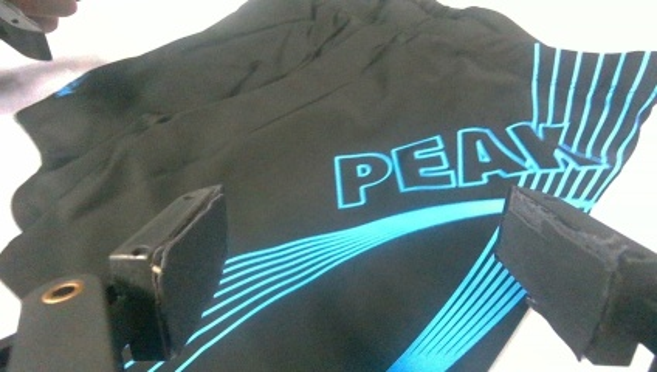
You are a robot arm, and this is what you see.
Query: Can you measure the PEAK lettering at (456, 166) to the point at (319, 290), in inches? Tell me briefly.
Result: Estimated: 4.0 inches.
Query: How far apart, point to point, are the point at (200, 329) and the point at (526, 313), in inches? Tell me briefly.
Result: I'd say 5.5 inches.
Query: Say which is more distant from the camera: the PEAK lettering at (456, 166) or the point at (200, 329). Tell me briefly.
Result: The PEAK lettering at (456, 166) is further away.
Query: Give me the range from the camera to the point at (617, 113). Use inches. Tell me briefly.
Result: About 7.6 inches.
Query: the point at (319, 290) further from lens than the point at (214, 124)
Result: no
